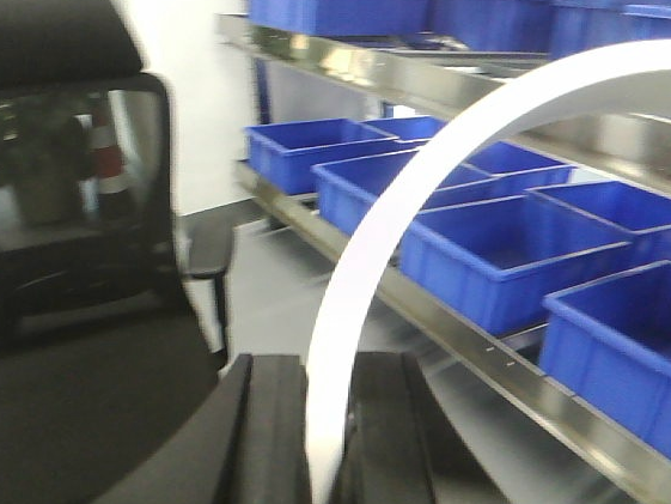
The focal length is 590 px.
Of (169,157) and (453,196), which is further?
(453,196)

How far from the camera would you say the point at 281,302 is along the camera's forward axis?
225.2 cm

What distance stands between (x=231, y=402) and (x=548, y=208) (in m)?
1.506

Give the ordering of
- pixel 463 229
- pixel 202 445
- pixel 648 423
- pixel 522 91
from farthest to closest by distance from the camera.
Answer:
pixel 463 229 > pixel 648 423 > pixel 522 91 > pixel 202 445

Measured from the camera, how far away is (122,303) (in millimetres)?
1243

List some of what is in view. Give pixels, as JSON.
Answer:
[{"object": "chair", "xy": [53, 202]}]

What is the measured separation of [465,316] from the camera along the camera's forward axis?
4.016 feet

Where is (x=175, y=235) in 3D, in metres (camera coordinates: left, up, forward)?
(0.368, 0.038, 1.343)

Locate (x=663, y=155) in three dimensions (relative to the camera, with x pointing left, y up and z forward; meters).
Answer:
(-0.465, 0.139, 0.858)

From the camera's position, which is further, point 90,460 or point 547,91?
point 90,460

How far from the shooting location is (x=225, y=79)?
94.25 inches

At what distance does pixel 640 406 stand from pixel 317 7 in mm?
1081

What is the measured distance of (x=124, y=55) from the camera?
4.044ft

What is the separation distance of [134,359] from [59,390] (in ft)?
0.444

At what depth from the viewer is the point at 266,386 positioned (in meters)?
0.097

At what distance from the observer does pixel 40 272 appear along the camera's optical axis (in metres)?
1.148

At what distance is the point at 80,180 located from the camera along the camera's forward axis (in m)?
1.239

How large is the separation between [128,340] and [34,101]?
1.723 feet
